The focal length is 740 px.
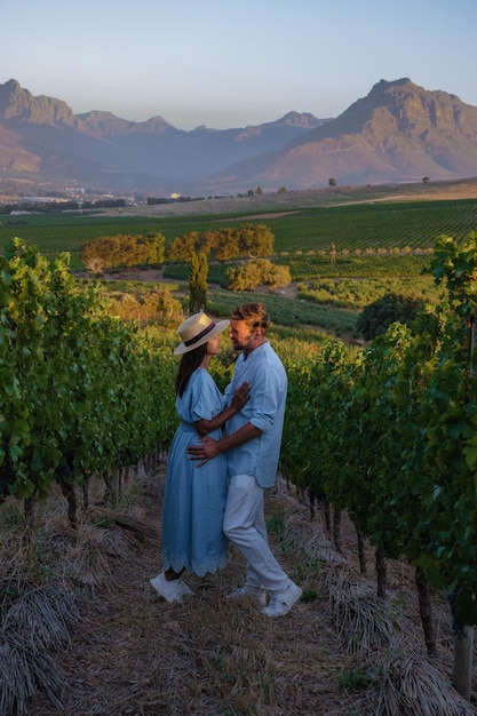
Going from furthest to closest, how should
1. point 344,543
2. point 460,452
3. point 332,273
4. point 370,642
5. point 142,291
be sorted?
1. point 332,273
2. point 142,291
3. point 344,543
4. point 370,642
5. point 460,452

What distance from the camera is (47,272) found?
19.2 ft

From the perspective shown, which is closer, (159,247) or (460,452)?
(460,452)

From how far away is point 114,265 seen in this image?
77438 millimetres

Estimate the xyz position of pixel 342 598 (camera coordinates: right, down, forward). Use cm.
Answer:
(73, 168, 519)

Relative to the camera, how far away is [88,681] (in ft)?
13.5

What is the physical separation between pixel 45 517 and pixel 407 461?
3214mm

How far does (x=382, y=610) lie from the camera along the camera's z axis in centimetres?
500

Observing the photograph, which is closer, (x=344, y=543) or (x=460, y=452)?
(x=460, y=452)

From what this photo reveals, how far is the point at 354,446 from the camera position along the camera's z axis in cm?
664

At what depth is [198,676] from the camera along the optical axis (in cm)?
407

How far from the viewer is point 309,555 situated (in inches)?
261

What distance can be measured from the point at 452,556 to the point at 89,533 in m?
2.97

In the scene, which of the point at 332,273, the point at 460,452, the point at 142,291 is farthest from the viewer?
the point at 332,273

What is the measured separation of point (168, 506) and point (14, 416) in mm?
1125

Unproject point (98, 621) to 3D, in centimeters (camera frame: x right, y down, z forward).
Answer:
(-91, 171, 484)

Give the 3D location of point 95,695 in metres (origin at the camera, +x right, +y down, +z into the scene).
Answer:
(-0.76, 1.79, 3.95)

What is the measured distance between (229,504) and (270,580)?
58 centimetres

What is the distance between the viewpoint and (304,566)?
20.2ft

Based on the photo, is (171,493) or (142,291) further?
(142,291)

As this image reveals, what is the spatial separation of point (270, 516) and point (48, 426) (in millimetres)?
4654

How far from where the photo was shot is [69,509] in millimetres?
6191

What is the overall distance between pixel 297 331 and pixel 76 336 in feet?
123
